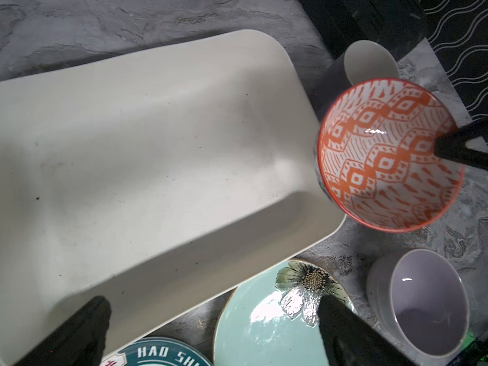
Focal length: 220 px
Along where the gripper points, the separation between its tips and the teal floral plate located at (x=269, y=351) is 10 centimetres.
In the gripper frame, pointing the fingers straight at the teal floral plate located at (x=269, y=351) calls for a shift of 7 centimetres to the right and 21 centimetres down.
